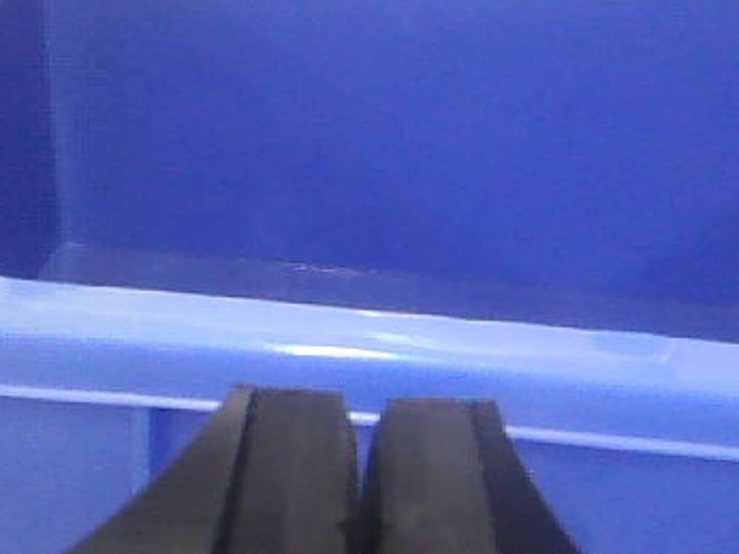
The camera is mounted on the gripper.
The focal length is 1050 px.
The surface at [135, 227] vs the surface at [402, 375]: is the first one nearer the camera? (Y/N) N
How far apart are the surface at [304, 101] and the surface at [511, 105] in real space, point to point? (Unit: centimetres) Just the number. 10.2
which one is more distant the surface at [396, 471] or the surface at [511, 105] surface at [511, 105]
